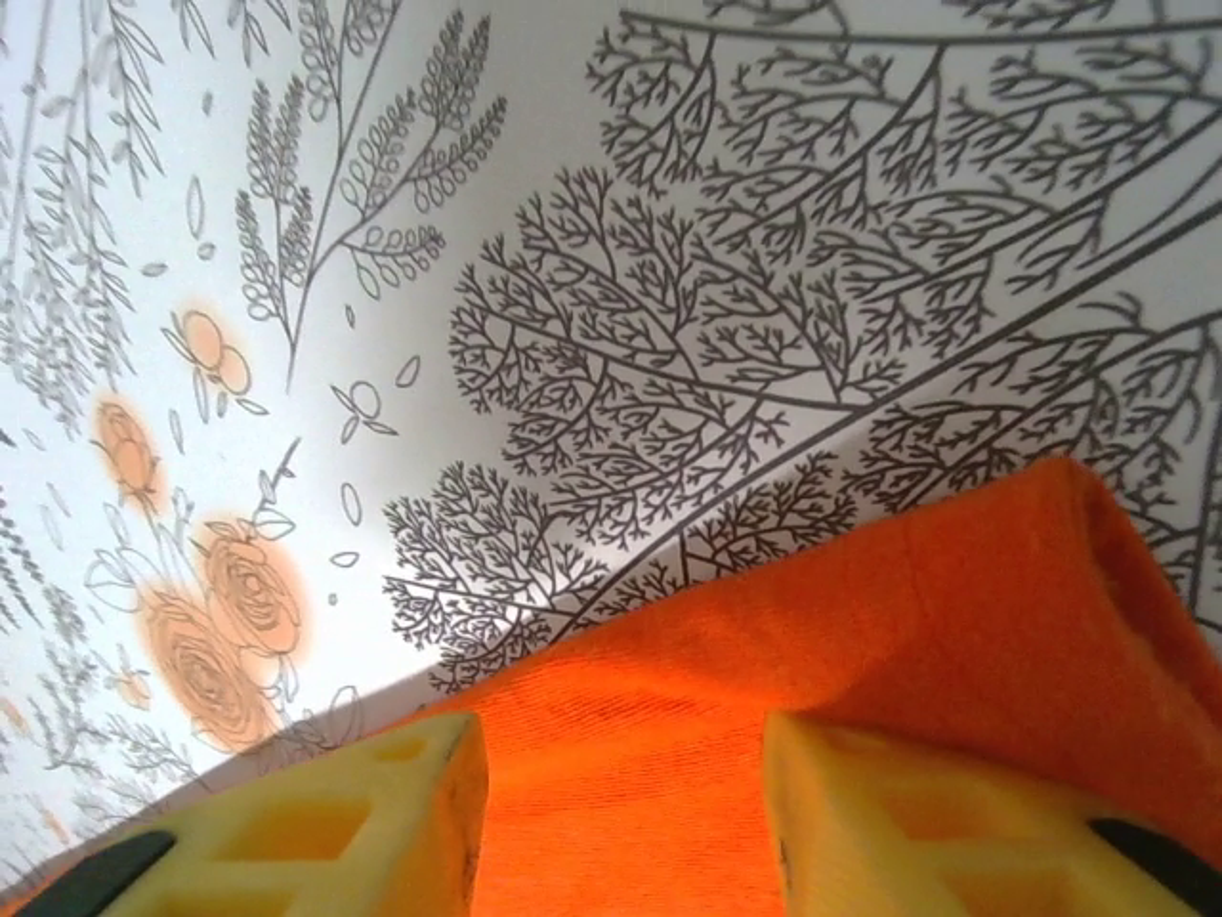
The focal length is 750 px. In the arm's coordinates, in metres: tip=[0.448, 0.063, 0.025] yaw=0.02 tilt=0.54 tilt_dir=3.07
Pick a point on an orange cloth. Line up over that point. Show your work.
Orange cloth: at (1003, 621)
Going straight down, the gripper lands at: (649, 712)
Gap right in the picture ≈ 0.038 m
Gap up in the picture ≈ 0.027 m
Picture right, in the arm's axes = (cos(yaw), sin(yaw)) = (cos(0.02), sin(0.02)) = (1.000, 0.020)
Picture up, in the arm's axes = (-sin(yaw), cos(yaw)) = (-0.020, 1.000)
Move = gap right · picture right + gap up · picture up = 0.038 · (1.000, 0.020) + 0.027 · (-0.020, 1.000) = (0.037, 0.028) m
New position = tip + move = (0.448, 0.063) + (0.037, 0.028) = (0.485, 0.091) m
Distance to move = √(0.037² + 0.028²) = 0.046 m
Already lined up (within 0.02 m)? 0.046 ≥ 0.02, so no
